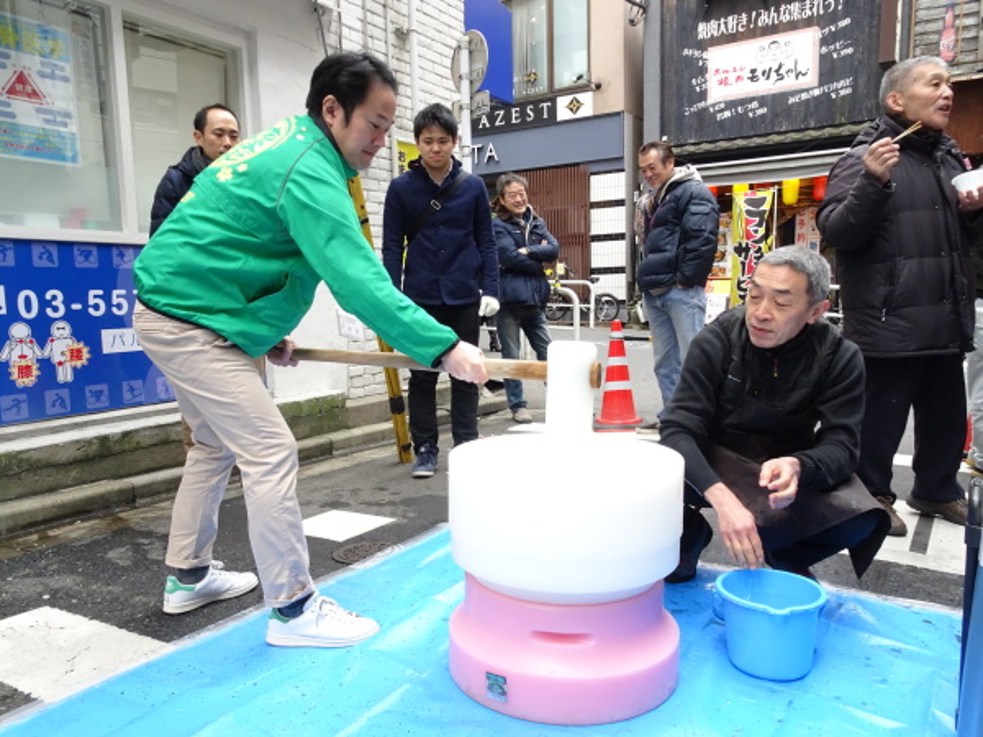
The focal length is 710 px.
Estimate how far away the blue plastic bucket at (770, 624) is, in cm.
182.8
